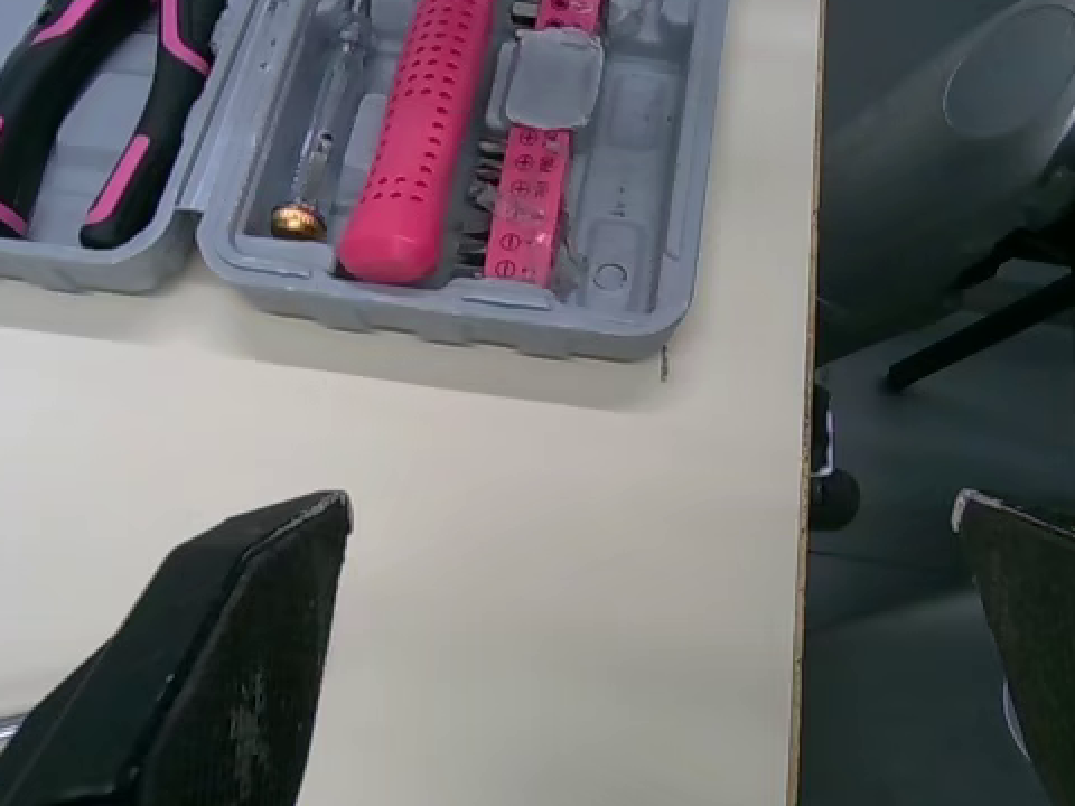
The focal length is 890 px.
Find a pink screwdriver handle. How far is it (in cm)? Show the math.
Position in the image: (390, 242)
Opposite edges: (387, 105), (464, 130)
Span in the image = sqrt((464 - 387)^2 + (130 - 105)^2) = 81 px
Actual span: about 2.0 cm
Distance from the camera = focal length * actual span / span in the image = 890 * 2.0 / 81 = 22.0 cm
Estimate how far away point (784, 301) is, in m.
0.231
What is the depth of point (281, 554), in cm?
7.9
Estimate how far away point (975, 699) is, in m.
0.281
